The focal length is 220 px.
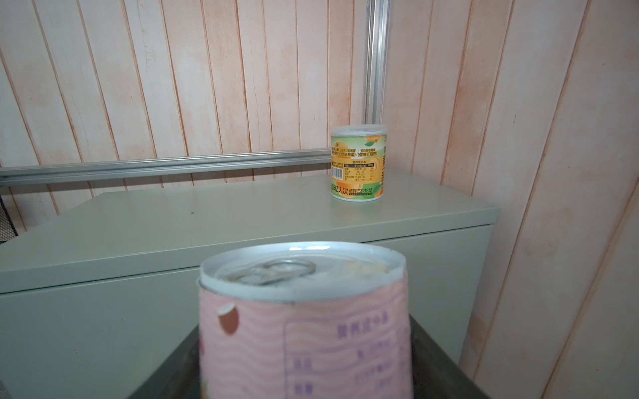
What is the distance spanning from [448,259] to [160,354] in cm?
34.2

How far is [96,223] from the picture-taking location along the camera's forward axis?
25.3cm

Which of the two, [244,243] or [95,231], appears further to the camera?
[95,231]

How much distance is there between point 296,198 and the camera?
31.4 cm

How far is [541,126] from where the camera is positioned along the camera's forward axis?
0.775 feet

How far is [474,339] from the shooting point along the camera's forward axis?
330 millimetres

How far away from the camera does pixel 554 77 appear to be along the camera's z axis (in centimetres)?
22.3

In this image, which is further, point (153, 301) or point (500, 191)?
point (500, 191)

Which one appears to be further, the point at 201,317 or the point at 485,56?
the point at 485,56

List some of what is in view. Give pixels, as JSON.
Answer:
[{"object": "pink tin", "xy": [304, 321]}]

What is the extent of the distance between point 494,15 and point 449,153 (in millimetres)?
164

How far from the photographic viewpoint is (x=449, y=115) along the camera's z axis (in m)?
0.344

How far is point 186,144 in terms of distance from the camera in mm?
500

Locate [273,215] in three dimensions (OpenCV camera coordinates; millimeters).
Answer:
(-36, 22, 260)

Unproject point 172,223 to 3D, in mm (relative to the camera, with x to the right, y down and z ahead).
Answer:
(-146, 30, 249)

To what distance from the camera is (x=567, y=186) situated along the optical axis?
0.220 meters

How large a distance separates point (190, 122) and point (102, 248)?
35.1 centimetres

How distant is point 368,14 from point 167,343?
624 millimetres
